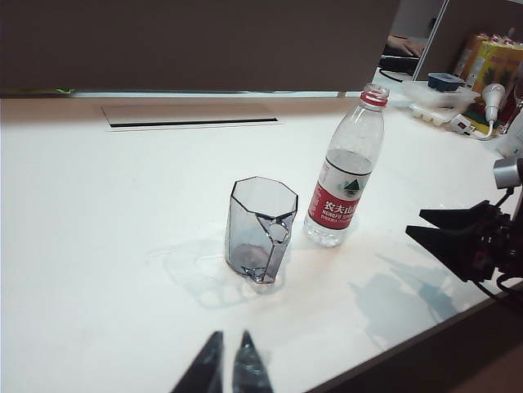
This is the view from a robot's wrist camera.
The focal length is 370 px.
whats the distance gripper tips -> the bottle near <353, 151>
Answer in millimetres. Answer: 395
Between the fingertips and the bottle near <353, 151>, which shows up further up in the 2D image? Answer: the bottle near <353, 151>
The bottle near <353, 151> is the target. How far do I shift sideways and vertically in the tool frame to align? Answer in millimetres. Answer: 111 right / 94 down
